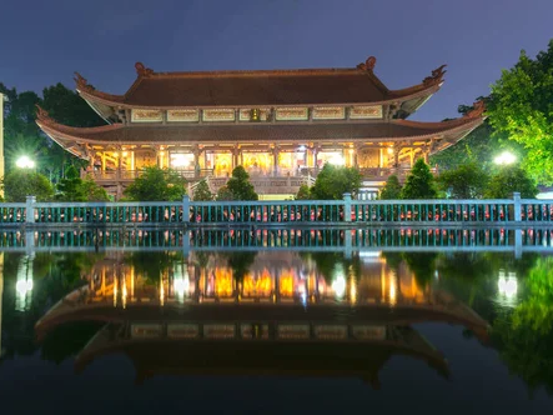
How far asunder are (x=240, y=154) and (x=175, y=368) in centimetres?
2982

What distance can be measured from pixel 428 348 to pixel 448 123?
1094 inches

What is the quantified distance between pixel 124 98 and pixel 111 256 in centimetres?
2527

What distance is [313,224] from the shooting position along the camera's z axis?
1796 cm

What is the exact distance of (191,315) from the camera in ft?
13.3

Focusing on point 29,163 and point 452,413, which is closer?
point 452,413

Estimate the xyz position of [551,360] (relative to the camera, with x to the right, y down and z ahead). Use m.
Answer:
(1.72, 0.96, 3.00)

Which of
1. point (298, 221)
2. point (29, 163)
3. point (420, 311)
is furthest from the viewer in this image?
point (29, 163)

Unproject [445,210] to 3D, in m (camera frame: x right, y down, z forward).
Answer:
(6.60, 0.12, 18.57)

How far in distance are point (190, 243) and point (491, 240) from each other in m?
7.61

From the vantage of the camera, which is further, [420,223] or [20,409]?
[420,223]

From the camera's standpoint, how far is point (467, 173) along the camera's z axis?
67.5ft

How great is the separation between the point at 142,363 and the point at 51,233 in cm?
1423

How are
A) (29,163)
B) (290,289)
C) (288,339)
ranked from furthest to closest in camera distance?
(29,163), (290,289), (288,339)

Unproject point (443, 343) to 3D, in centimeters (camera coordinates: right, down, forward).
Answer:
(121, 98, 344)

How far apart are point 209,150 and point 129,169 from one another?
5616 millimetres

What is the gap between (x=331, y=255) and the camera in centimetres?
876

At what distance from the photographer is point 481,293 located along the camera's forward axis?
16.8 ft

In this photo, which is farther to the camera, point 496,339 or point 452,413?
point 496,339

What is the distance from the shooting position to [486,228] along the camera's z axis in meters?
17.0

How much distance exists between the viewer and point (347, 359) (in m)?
3.00

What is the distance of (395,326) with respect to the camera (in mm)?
3771

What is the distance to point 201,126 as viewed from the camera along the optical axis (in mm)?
31324
